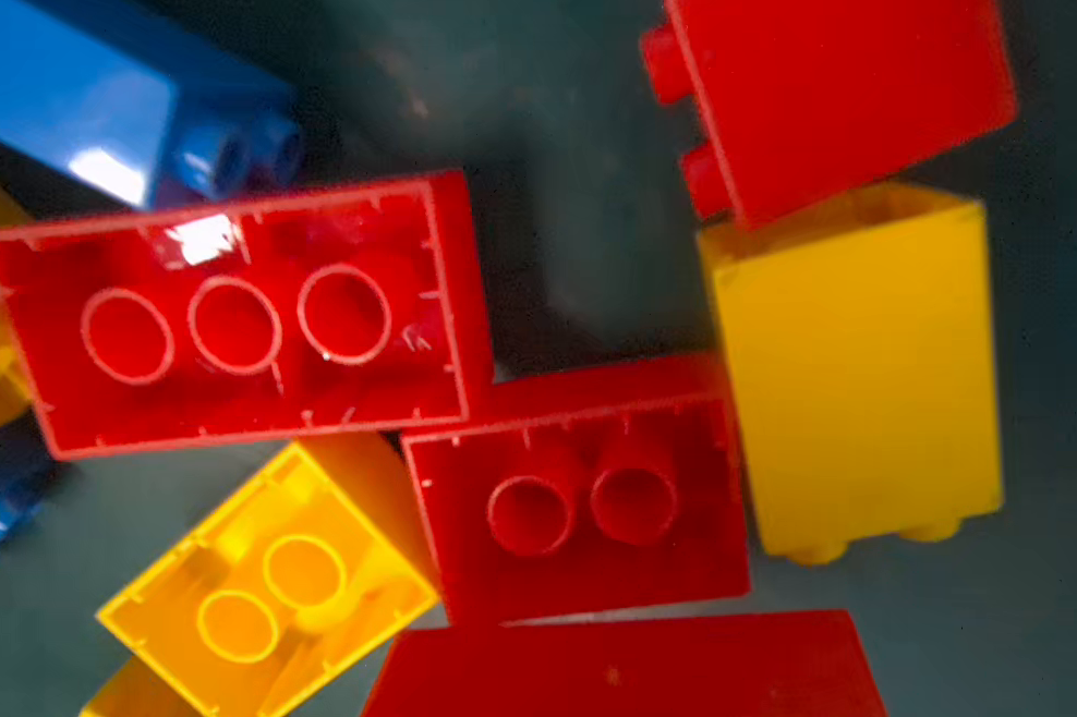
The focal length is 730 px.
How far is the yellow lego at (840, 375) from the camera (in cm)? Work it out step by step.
Real size ≈ 3.3 cm
Edge pixels: (735, 398), (992, 344)
Apparent size = √((992 − 735)² + (398 − 344)²) = 263 px
Distance = focal length × real size ÷ apparent size = 730 × 3.3 ÷ 263 = 9.2 cm
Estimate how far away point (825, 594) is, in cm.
14.0
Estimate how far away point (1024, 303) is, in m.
0.120
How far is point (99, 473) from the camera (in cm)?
13.6
